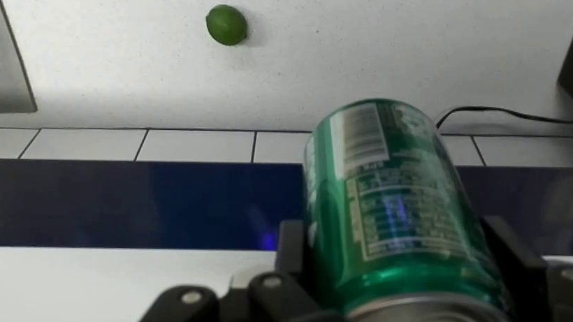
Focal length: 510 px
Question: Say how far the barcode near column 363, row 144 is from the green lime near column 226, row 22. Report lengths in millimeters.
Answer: Approximately 679 millimeters.

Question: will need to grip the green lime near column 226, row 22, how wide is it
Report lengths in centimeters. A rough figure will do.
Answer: Approximately 6 centimeters.

